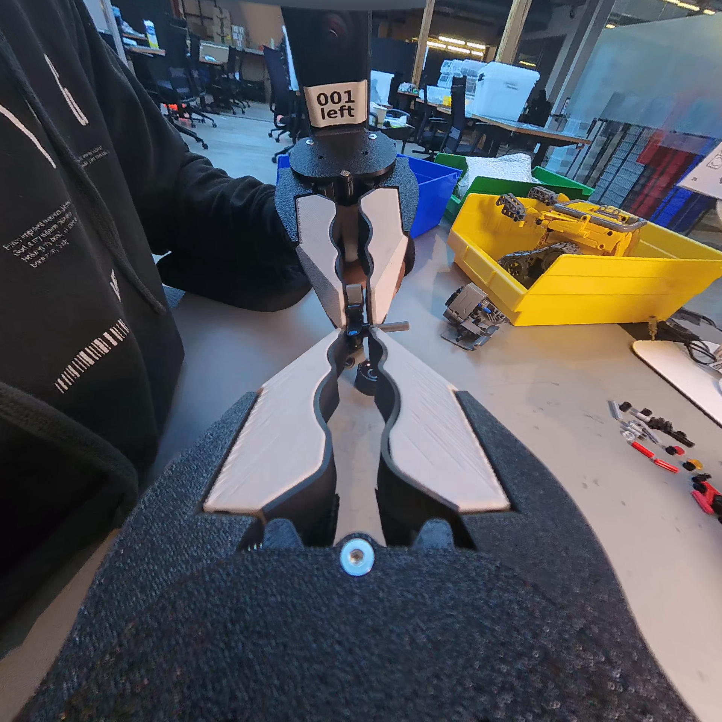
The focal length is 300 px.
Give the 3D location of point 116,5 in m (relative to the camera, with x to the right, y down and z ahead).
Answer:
(-2.744, -3.994, 3.403)

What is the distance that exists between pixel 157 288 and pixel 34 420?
0.509 feet

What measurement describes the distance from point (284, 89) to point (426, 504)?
4.163 metres

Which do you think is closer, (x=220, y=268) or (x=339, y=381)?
(x=339, y=381)

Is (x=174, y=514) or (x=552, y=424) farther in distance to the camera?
(x=552, y=424)

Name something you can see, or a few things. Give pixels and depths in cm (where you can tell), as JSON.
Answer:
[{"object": "grey sub-assembly", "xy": [472, 318], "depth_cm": 37.0}, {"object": "tracked model", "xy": [594, 235], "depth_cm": 38.0}, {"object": "blue pin", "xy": [351, 332]}]

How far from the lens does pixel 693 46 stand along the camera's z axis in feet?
10.615

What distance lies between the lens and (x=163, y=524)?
60mm

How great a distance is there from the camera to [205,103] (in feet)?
15.904

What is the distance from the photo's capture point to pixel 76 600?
0.495 ft

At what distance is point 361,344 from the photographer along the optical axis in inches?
6.13

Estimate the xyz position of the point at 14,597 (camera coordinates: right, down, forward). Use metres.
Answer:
(-0.163, 0.111, 0.143)

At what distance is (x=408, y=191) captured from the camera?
192mm

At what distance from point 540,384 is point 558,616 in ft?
1.033

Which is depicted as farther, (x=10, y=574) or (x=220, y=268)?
(x=220, y=268)

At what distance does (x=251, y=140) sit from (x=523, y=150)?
348.4 cm

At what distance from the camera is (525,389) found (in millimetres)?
308

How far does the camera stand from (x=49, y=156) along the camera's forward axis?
16.2cm
